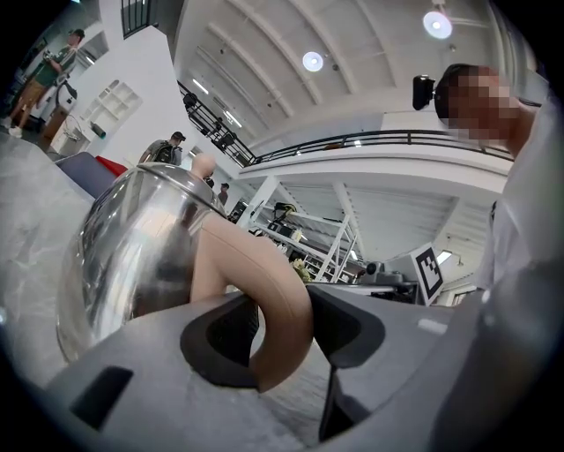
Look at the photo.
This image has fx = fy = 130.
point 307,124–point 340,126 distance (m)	1.15
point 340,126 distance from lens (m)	3.43
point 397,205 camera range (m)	2.06
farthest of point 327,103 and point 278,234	point 327,103
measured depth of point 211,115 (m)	3.74
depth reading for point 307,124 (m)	3.95
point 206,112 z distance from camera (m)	3.59
